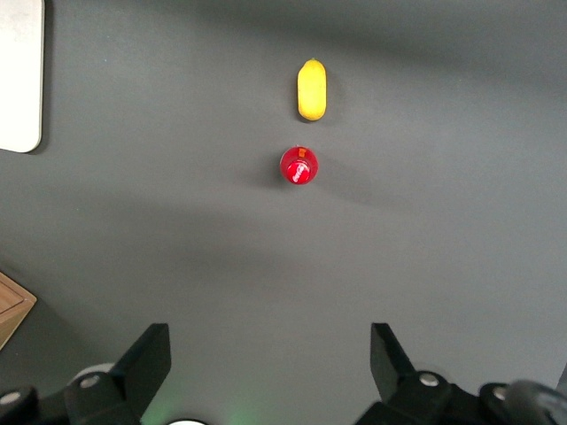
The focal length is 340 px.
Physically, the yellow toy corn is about 0.09 meters in length.
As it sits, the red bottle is 0.17 meters tall.
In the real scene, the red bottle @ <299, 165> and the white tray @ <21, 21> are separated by 0.50 meters, point to point.
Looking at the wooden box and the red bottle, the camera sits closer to the red bottle.
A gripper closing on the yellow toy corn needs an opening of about 0.04 meters.
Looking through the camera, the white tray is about 0.52 meters away.
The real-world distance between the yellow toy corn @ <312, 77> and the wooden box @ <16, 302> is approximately 0.63 meters.
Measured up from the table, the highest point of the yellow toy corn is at 0.05 meters.
